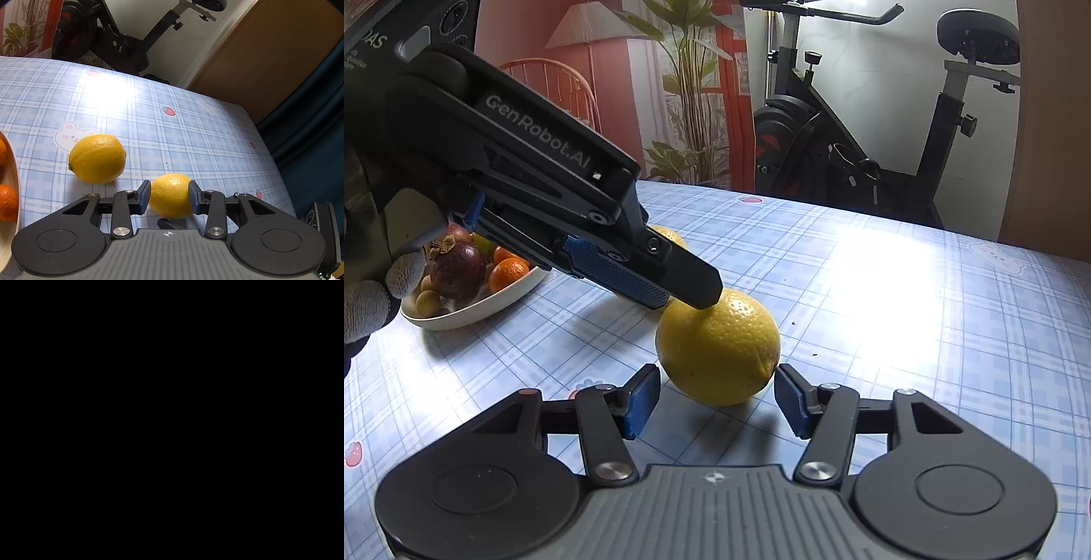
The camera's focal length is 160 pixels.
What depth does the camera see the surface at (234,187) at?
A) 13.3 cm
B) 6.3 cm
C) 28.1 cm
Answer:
C
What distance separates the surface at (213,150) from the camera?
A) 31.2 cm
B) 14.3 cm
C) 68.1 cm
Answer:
A
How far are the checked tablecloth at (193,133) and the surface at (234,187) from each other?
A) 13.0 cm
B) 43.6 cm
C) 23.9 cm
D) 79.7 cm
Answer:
A
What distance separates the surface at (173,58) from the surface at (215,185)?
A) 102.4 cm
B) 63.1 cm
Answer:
A
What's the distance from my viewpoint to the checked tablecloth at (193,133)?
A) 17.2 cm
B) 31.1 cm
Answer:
B
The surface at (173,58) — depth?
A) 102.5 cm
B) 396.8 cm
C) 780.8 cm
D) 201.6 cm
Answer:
A
